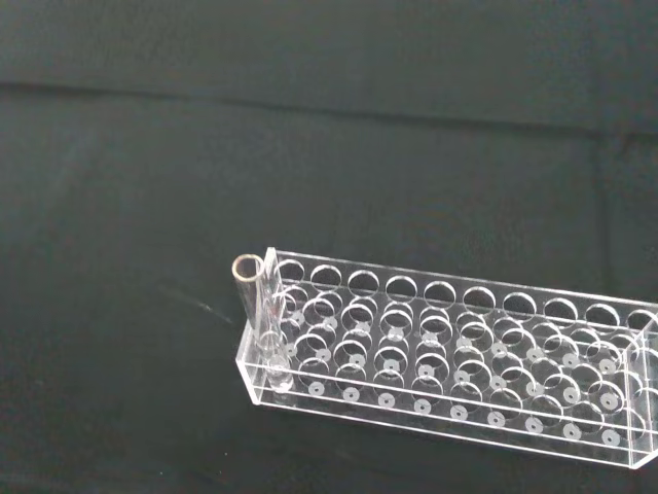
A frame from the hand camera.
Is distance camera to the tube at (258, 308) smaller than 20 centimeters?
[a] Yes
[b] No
[b]
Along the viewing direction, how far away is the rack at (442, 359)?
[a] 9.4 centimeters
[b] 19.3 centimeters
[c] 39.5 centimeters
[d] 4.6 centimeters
[c]
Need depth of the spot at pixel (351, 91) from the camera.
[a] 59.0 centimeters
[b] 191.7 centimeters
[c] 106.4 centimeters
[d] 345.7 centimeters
[a]
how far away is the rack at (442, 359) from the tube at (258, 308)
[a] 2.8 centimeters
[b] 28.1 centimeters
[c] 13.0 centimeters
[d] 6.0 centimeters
[c]
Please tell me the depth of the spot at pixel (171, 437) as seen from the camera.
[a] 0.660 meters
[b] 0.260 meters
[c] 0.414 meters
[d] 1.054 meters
[c]
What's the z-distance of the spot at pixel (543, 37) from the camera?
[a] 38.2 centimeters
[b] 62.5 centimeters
[b]
